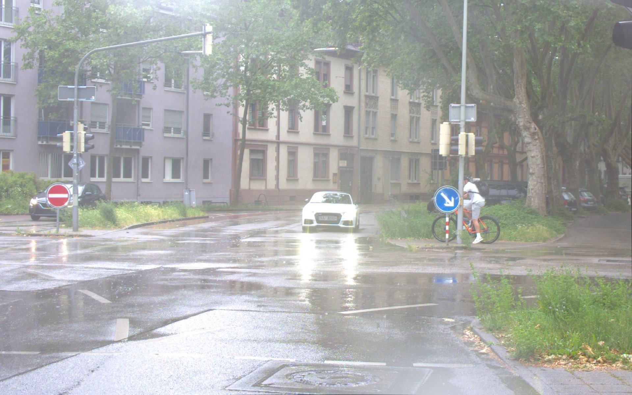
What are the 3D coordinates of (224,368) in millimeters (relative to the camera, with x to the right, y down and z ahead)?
(-705, 1366, 8863)

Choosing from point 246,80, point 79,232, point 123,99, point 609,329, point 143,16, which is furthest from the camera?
point 246,80

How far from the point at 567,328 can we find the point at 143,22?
42.2m

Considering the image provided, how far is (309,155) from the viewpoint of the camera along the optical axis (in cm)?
7994

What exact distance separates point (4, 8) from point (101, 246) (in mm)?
29456

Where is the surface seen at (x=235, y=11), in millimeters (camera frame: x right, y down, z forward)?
(-4615, -10710, 66659)

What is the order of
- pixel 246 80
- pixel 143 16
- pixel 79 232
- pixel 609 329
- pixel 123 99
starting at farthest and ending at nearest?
pixel 246 80 > pixel 123 99 > pixel 143 16 > pixel 79 232 > pixel 609 329

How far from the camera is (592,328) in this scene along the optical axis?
10203 mm

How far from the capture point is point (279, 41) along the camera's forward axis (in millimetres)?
64990

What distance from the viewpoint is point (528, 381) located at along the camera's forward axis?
8.73 m

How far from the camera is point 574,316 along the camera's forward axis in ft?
34.1

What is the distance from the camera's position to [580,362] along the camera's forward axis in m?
9.24

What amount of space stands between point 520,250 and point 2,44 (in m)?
35.9

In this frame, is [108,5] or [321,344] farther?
[108,5]

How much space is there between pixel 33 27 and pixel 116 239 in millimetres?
24287

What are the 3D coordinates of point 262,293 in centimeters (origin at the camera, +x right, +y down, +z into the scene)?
(-65, 125, 1417)

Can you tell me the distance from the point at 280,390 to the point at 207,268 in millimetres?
10202

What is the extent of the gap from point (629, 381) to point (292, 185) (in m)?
69.3

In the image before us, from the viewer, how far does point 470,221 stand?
2970cm

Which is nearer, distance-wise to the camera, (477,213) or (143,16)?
(477,213)

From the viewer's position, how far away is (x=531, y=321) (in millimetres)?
10935

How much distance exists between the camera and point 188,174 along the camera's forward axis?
226ft

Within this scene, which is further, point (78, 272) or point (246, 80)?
point (246, 80)
